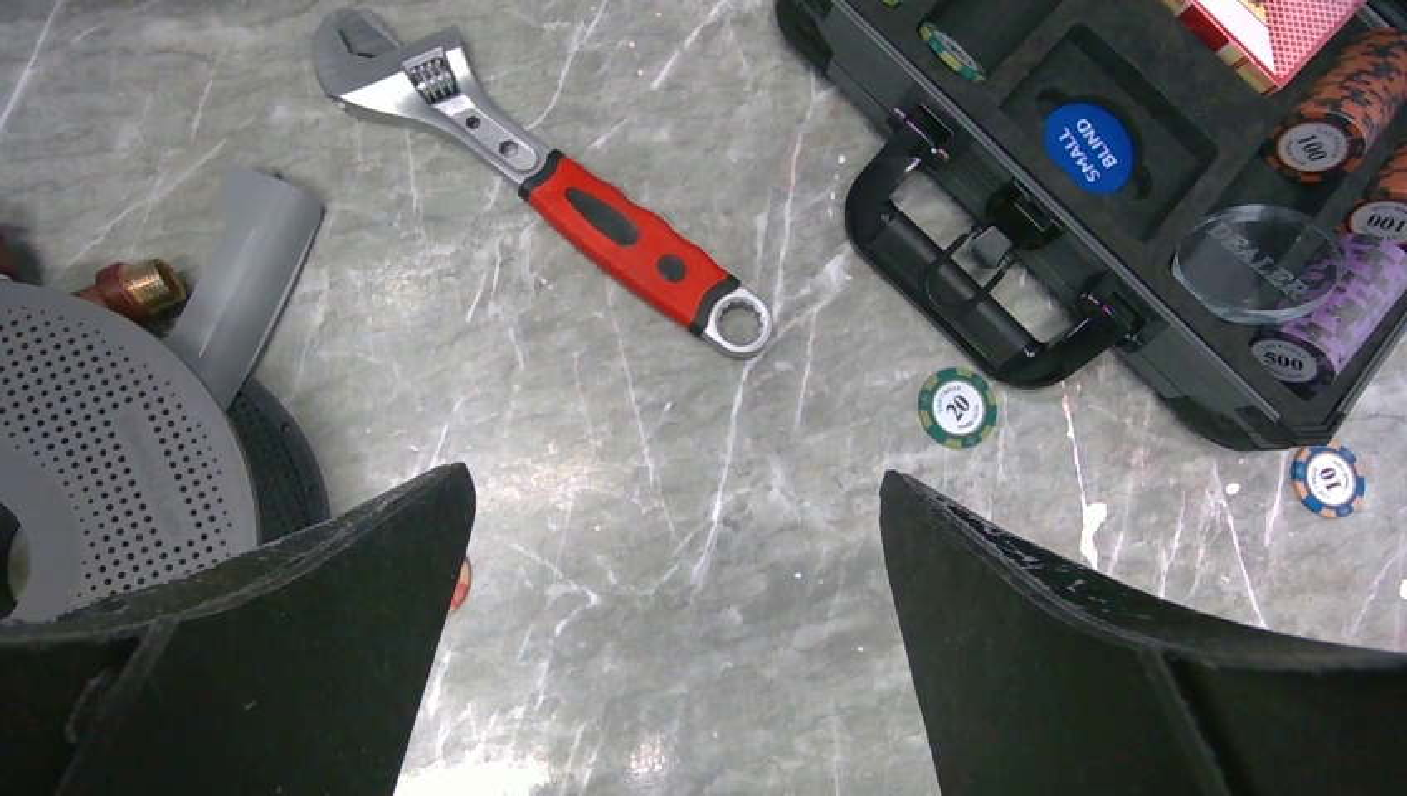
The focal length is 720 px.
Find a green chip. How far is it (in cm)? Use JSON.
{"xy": [954, 397], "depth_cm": 35.2}
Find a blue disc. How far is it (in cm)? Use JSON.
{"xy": [1087, 136], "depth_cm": 34.4}
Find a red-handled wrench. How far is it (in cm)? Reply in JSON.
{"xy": [397, 83], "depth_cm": 33.0}
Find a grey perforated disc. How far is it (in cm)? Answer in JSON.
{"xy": [125, 473], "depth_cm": 24.3}
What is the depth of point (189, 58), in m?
0.334
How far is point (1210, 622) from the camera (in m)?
0.075
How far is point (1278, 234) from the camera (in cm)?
32.6
